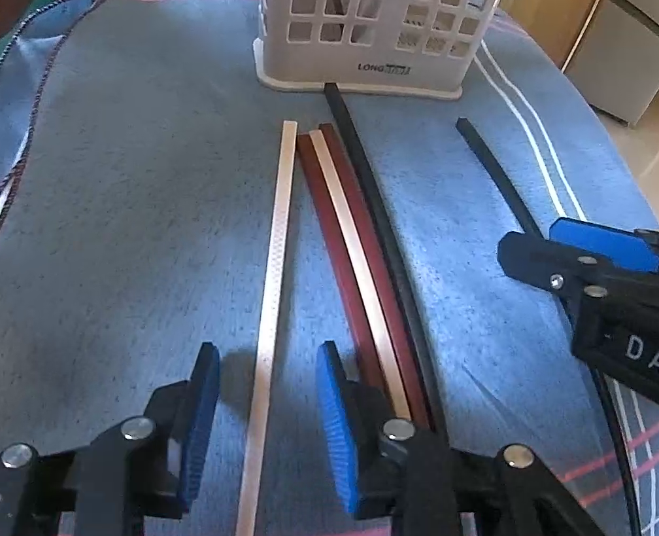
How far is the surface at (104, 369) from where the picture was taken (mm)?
108
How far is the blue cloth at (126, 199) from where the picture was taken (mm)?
138
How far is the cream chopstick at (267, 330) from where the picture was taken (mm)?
130
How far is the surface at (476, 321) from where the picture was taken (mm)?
147
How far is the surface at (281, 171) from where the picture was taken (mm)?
165
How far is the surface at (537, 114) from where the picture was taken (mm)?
224
